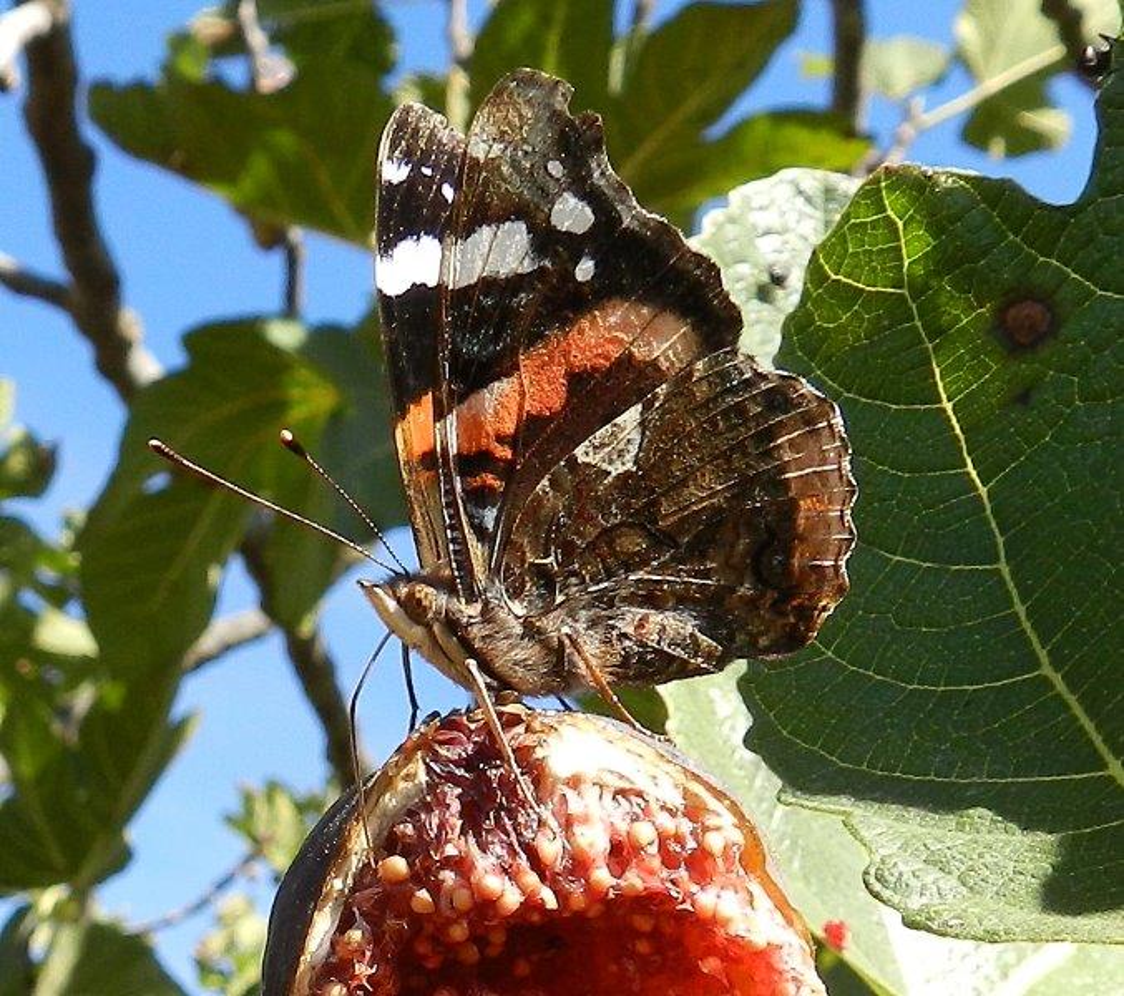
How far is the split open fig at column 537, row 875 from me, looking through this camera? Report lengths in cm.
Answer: 13.4 cm.
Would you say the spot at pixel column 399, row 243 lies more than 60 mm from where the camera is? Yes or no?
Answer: Yes.
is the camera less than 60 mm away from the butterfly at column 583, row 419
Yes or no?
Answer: No.
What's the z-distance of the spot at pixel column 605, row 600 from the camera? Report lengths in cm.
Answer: 14.8 cm.
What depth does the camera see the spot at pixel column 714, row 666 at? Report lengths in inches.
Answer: 5.5 in.
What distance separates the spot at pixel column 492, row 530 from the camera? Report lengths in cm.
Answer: 14.6 cm.
